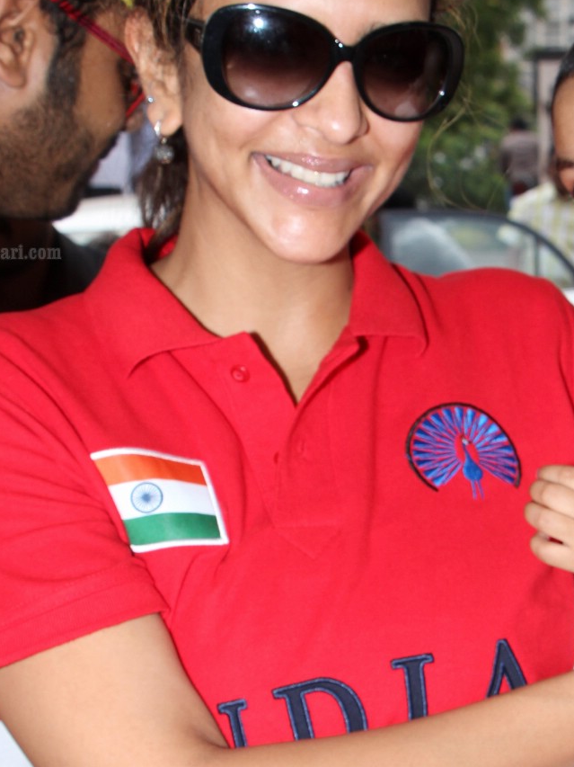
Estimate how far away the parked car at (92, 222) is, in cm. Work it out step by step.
Opposite edges: (53, 227), (140, 210)
Real span ~ 40.9 cm
Span in the image = sqrt((140 - 53)**2 + (227 - 210)**2) = 89 px
Focal length ~ 1260 px
Depth = focal length * real span / span in the image = 1260 * 40.9 / 89 = 579.0 cm
